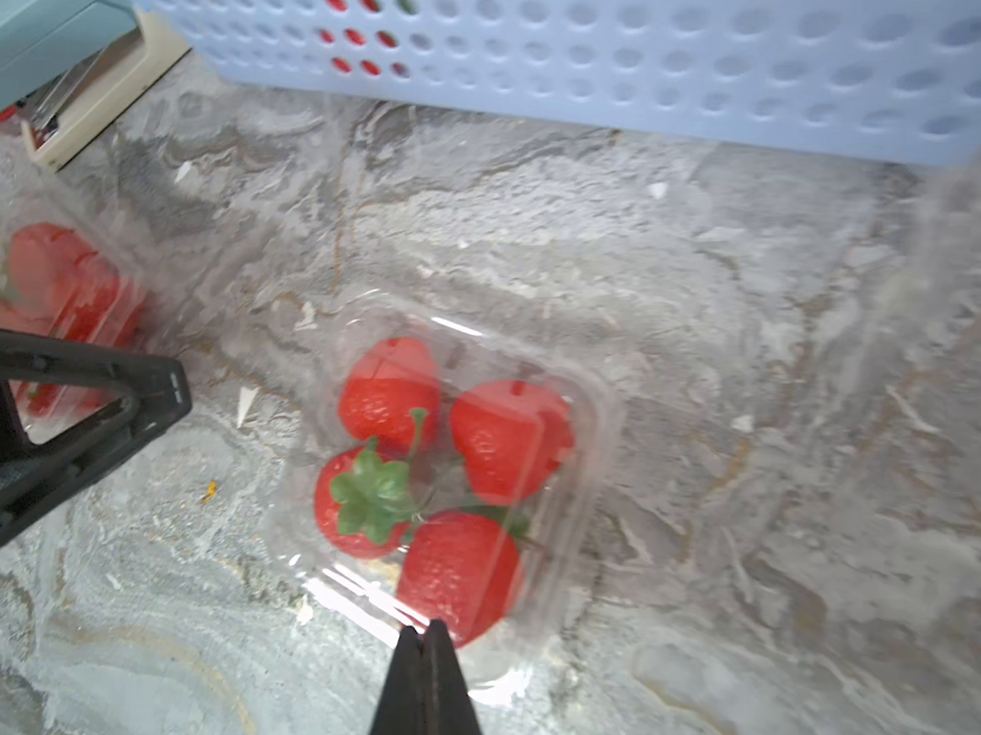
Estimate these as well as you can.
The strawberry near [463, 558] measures four centimetres across.
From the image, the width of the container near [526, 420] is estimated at thirteen centimetres.
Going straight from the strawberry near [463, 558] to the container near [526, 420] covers five centimetres.
